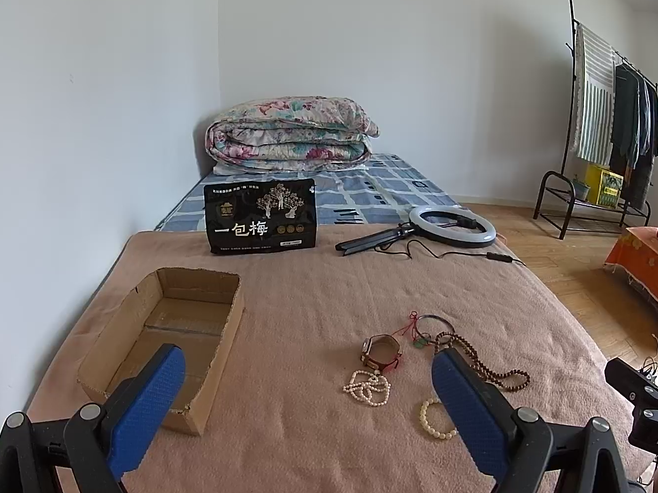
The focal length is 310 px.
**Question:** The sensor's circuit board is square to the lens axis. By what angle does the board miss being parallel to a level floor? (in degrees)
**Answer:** 62

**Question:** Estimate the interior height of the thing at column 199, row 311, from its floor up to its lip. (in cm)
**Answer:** 5.3

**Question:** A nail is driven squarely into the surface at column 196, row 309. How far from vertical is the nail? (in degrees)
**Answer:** 2

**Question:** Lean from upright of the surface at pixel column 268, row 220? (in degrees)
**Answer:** 15

